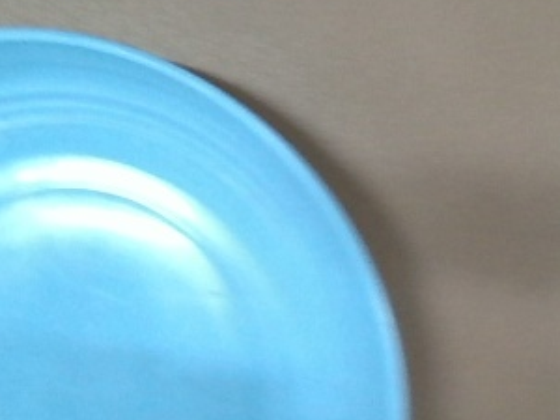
(1) how much deeper in the frame is the spot at pixel (32,357) than the spot at pixel (305,193)
A) 0.04 meters B) 0.02 meters C) 0.05 meters
Solution: A
(2) I want to know how far the blue plate located at (40,383) is from the camera.
A) 0.22 meters B) 0.11 meters
Solution: A
(3) Measure how far the spot at pixel (305,193) and the blue plate located at (40,383) are from each other.
A) 0.04 meters B) 0.06 meters C) 0.10 meters
Solution: C
(4) From this vantage point, how far off is the spot at pixel (510,396)?
A) 0.12 meters B) 0.20 meters
Solution: B
(5) Using depth, how far is the spot at pixel (322,329) from the spot at pixel (510,396)?
A) 0.03 meters B) 0.06 meters
Solution: B
(6) Tell me the distance from the viewpoint to the spot at pixel (348,6).
A) 0.12 meters B) 0.20 meters C) 0.08 meters
Solution: B
(7) Distance of the spot at pixel (183,213) from the lens?
A) 0.11 meters B) 0.21 meters
Solution: B
